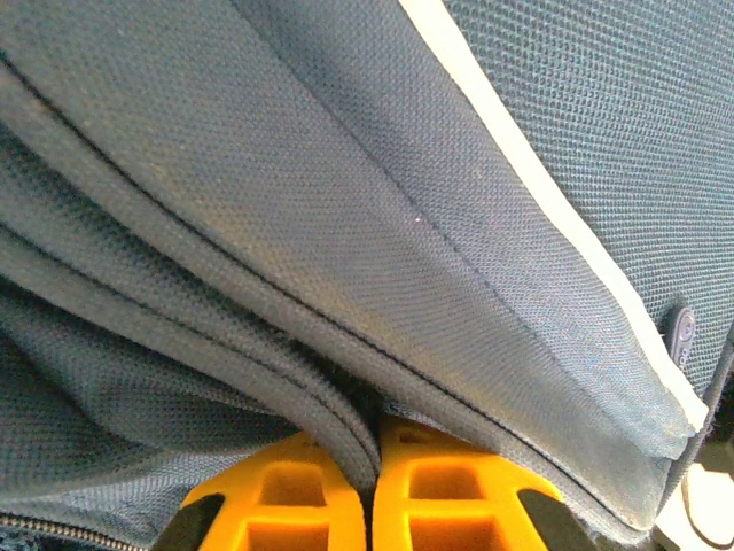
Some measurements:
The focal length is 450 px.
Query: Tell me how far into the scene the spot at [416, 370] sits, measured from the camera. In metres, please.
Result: 0.074m
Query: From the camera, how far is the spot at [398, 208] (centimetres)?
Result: 7.5cm
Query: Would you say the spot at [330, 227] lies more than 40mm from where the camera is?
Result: yes
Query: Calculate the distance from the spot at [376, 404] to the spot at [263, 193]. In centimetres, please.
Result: 4.4cm
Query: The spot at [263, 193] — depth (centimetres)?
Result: 6.3cm
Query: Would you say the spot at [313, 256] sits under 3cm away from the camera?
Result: no
